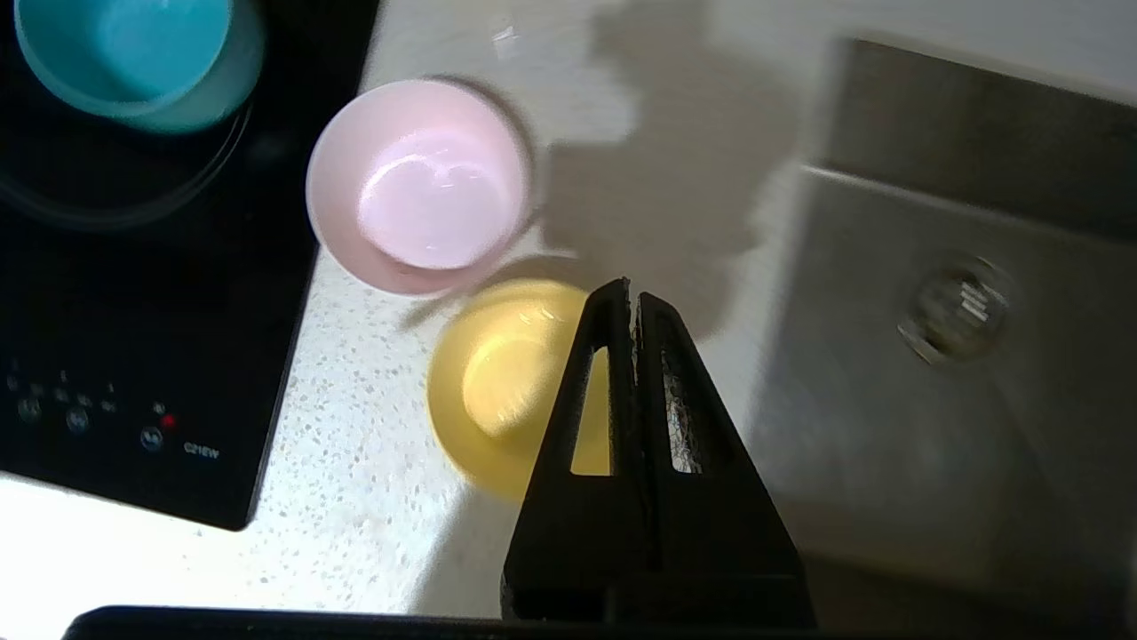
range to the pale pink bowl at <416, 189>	36.5 cm.
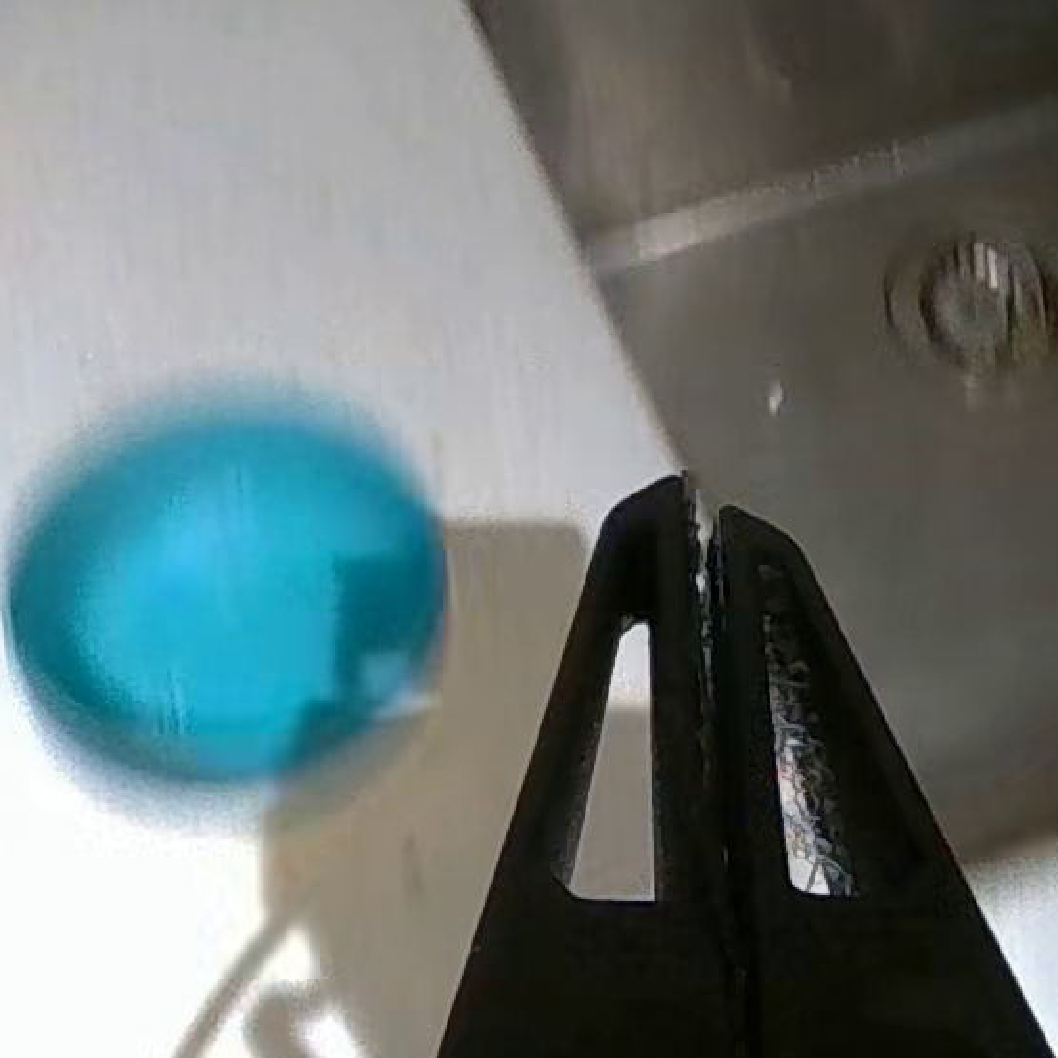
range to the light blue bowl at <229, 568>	39.2 cm.
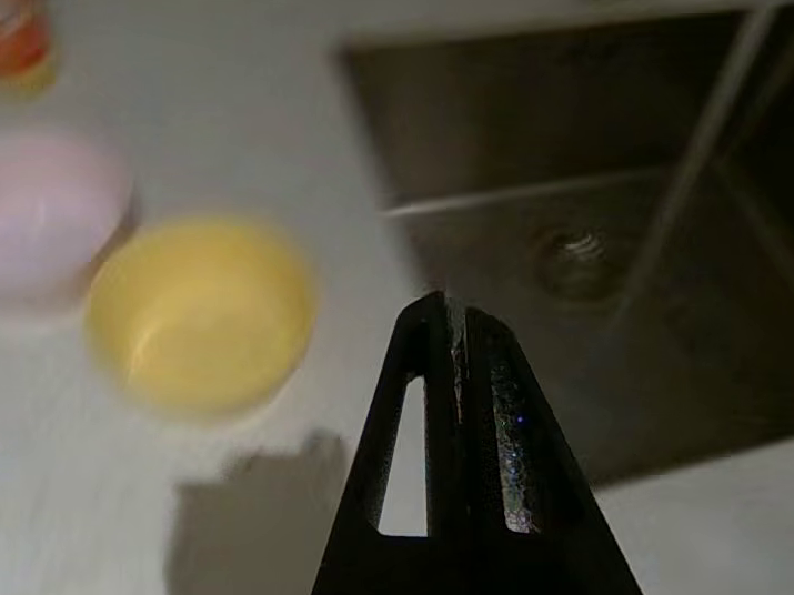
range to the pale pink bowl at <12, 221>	46.7 cm.
